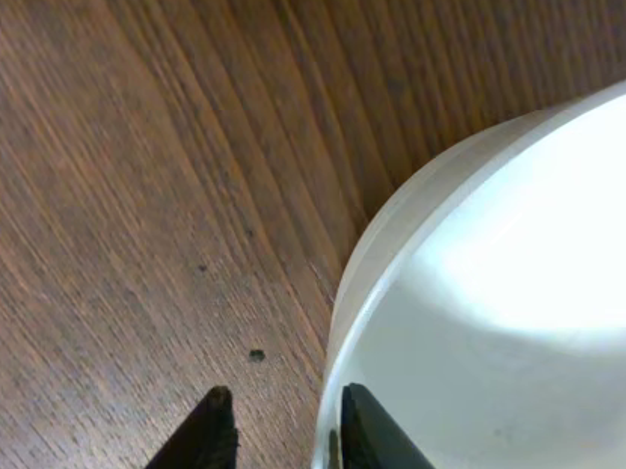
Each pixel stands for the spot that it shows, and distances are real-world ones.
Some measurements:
As the crow flies, the point at (x=314, y=97) to the point at (x=233, y=88) is 1.7cm.
The z-distance from the camera to the point at (x=207, y=122) is 10.2cm.
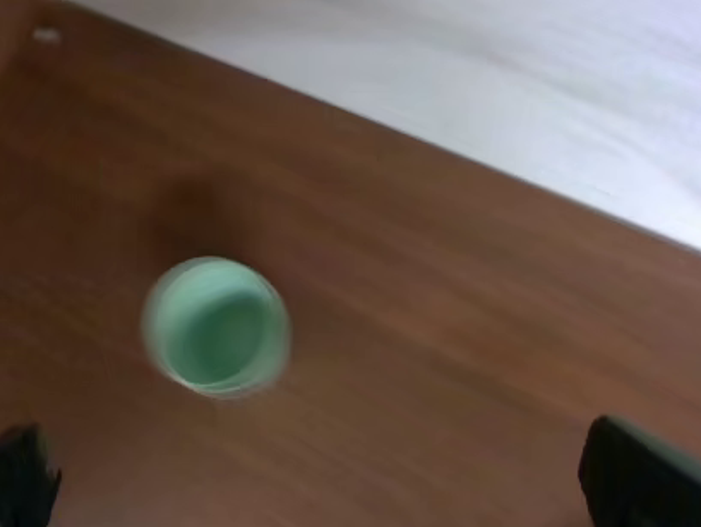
As the crow flies, the point at (x=566, y=356) to the point at (x=600, y=304) is 4.7cm.
The z-distance from the camera to the point at (x=151, y=491) is 38.0cm.
